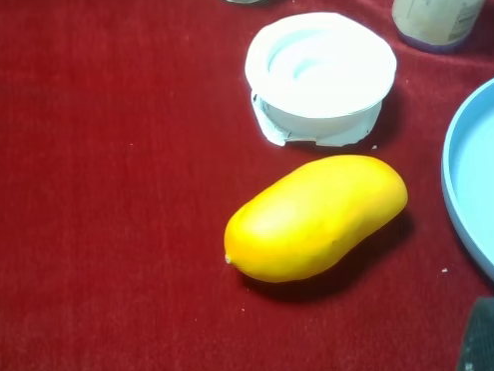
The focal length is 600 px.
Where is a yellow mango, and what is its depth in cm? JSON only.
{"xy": [315, 216], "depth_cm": 34.2}
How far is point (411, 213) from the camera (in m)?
0.404
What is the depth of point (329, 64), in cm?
44.3
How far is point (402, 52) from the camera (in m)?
0.481
